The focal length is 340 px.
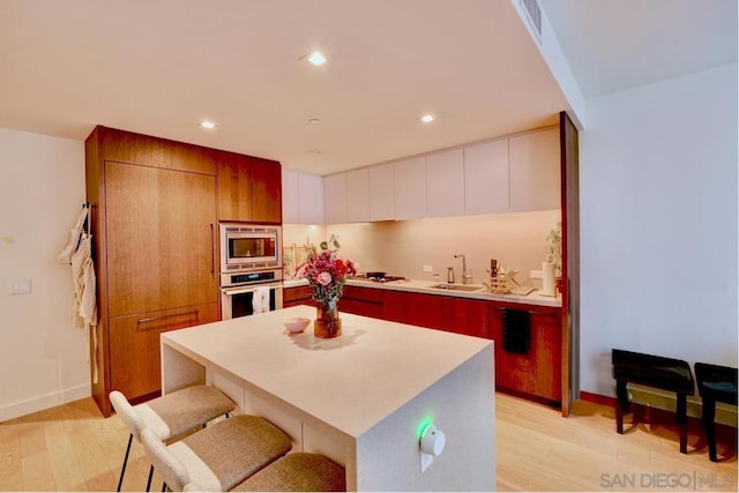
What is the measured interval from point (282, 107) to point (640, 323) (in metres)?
3.00

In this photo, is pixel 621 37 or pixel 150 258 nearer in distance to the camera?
pixel 621 37

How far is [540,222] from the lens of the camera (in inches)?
121

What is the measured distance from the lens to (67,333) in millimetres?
2938

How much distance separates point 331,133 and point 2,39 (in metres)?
1.86

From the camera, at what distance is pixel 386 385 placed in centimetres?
118

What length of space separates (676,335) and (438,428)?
225 centimetres

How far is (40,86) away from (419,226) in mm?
3224

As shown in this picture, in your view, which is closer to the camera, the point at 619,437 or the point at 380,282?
the point at 619,437

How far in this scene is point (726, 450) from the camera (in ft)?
6.73

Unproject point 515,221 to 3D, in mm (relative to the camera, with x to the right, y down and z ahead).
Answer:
(1378, -240, 3232)

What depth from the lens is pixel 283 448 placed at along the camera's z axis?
1.33m

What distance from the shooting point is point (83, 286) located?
2621 millimetres

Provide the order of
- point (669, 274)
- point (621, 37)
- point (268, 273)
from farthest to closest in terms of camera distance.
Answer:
point (268, 273), point (669, 274), point (621, 37)

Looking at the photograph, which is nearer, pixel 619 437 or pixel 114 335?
pixel 619 437

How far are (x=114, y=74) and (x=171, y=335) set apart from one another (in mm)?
1406

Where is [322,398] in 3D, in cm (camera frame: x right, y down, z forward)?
(-15, 48, 108)

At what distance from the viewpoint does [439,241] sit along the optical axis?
3.78 meters

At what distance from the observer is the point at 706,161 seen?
2.28 m

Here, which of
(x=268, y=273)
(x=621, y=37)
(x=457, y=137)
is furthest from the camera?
(x=268, y=273)

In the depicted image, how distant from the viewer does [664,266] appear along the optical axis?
7.97ft

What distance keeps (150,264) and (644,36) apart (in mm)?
3726

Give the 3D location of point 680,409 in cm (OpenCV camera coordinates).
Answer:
(189, 99, 209)
